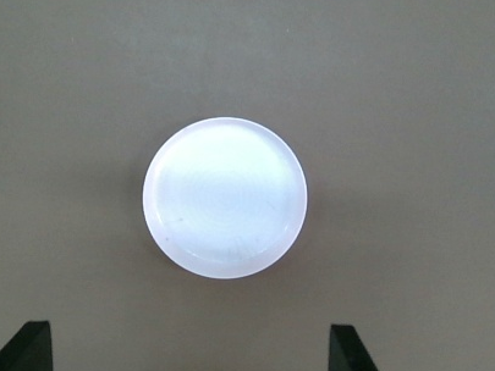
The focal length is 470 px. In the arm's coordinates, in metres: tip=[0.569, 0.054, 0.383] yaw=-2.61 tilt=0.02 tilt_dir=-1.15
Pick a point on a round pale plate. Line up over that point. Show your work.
Round pale plate: at (225, 193)
Where the gripper would land: (213, 184)
Gap right in the image ≈ 0.014 m
Gap up in the image ≈ -0.010 m
Image right, in the arm's axes = (cos(yaw), sin(yaw)) = (cos(-2.61), sin(-2.61)) = (-0.862, -0.507)
Image up, in the arm's axes = (-sin(yaw), cos(yaw)) = (0.507, -0.862)
Move = gap right · image right + gap up · image up = 0.014 · (-0.862, -0.507) + (-0.010) · (0.507, -0.862) = (-0.017, 0.002) m
Target = tip + move = (0.569, 0.054) + (-0.017, 0.002) = (0.552, 0.056) m
Distance to move = √((-0.017)² + 0.002²) = 0.017 m
Lined up before moving (within 0.02 m)? 0.017 < 0.02, so yes
